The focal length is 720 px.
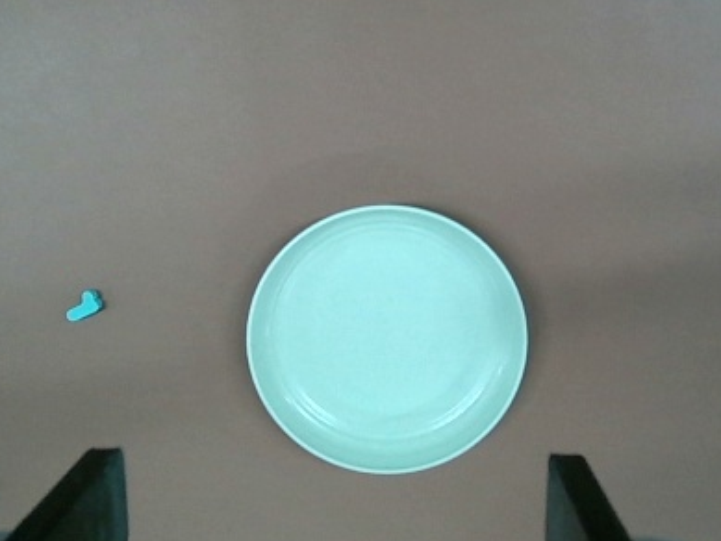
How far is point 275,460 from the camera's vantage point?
564 millimetres

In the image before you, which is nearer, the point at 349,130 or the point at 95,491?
the point at 95,491

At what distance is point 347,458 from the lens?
1.773ft

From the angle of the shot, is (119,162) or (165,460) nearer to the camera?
(119,162)

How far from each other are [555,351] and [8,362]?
41.0cm

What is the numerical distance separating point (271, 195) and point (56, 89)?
0.169 m

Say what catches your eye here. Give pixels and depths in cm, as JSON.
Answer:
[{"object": "green plate", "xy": [390, 339], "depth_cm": 53.3}]

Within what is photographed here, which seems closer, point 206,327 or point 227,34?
point 227,34

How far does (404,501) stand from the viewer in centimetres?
56.6

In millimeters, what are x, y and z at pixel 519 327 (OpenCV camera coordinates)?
(113, 39, 508)

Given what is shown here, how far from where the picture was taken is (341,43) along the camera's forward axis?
1.603 feet

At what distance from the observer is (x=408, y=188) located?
20.07 inches

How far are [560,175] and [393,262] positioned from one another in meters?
0.134

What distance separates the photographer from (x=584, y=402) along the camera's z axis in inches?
21.24

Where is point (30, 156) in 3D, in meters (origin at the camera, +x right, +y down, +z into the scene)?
(-0.237, -0.083, 0.519)

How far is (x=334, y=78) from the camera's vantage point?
0.494m

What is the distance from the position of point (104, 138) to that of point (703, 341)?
460mm

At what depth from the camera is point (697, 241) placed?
19.97 inches
